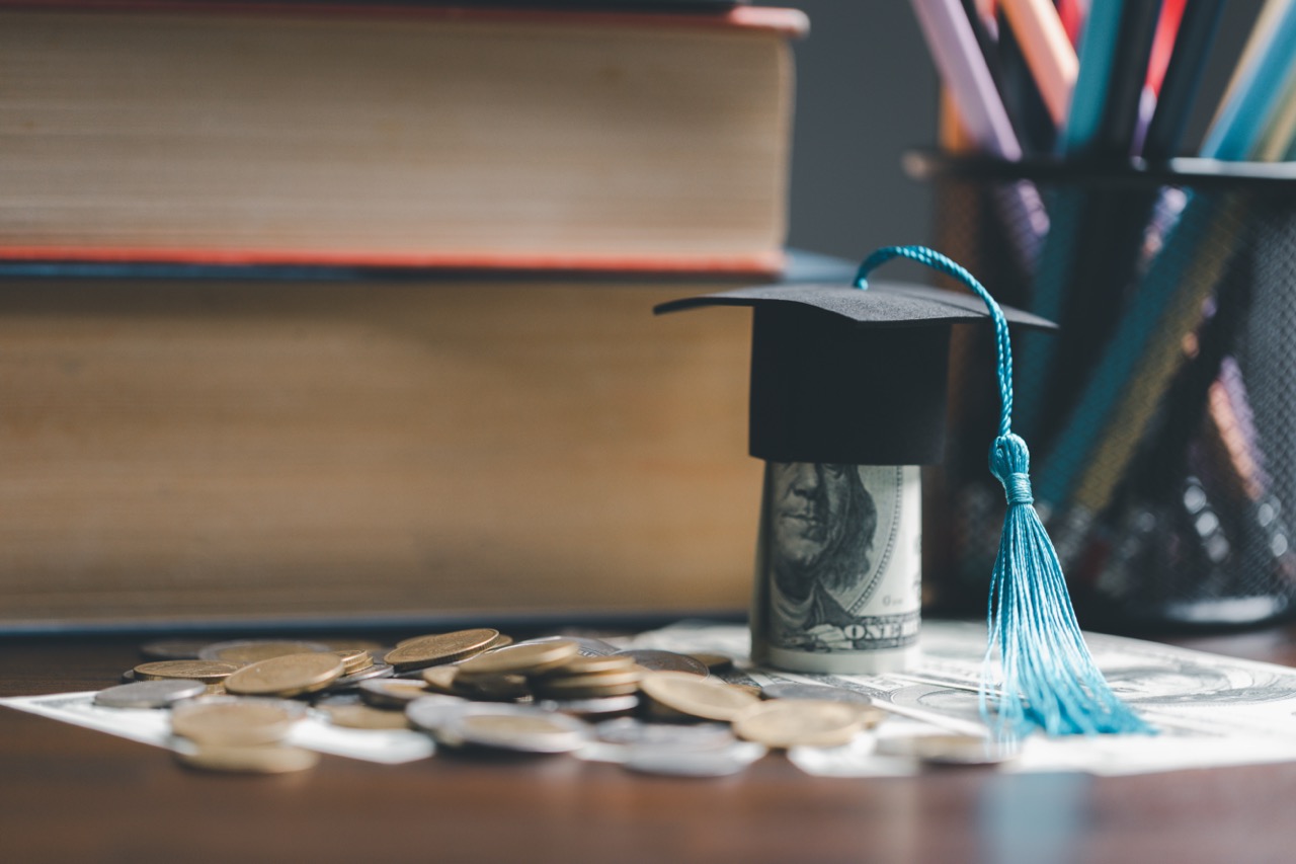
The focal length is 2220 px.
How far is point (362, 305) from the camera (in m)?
0.502
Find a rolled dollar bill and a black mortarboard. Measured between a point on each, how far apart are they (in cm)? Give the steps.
Rolled dollar bill: at (837, 568), depth ~ 46.8 cm
Black mortarboard: at (852, 368), depth ~ 46.5 cm
Offset across the image ~ 4.2 cm
Depth offset = 46.8 - 46.5 = 0.3 cm
Straight-line distance = sqrt(offset across the image**2 + depth offset**2) = sqrt(4.2**2 + 0.3**2) = 4.2 cm
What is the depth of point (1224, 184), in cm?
49.8
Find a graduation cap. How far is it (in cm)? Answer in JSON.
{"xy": [899, 418], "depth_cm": 46.5}
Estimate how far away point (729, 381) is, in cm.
51.7
